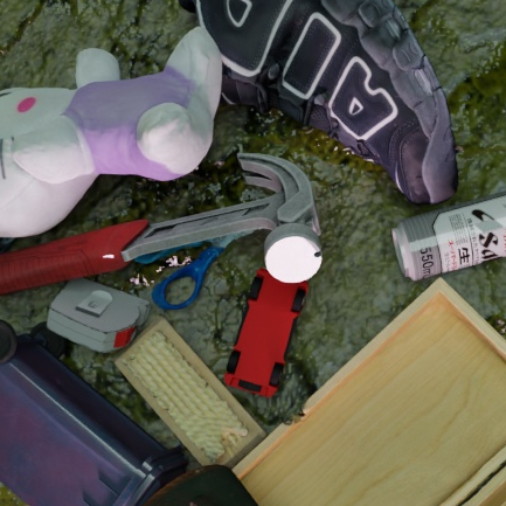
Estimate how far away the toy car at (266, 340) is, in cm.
75.9
